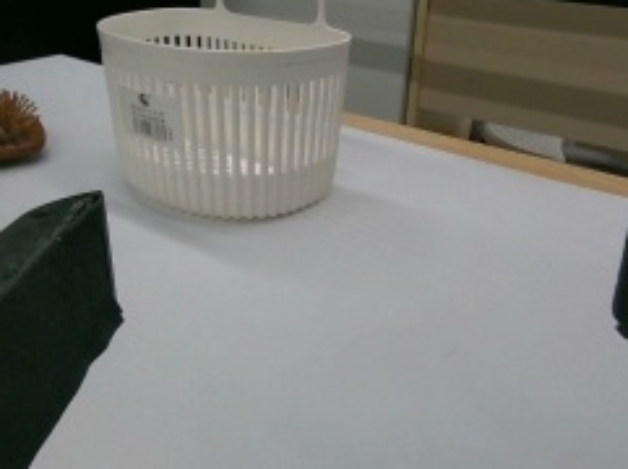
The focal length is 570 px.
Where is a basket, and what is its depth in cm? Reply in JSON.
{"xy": [225, 79], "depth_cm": 28.9}
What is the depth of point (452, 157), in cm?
44.0
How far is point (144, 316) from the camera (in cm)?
24.9
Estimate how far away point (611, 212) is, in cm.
36.4
